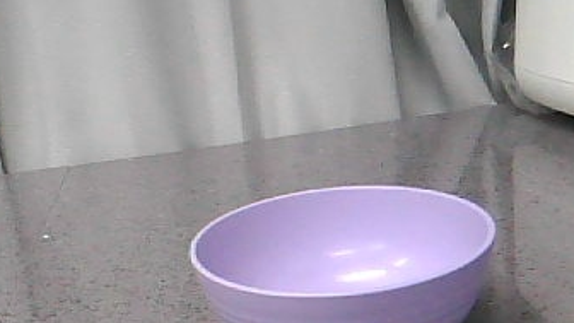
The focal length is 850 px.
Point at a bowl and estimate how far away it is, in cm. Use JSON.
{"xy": [330, 279], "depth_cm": 42.9}
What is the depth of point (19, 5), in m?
0.77
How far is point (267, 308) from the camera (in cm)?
33.6
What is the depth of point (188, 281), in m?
0.50
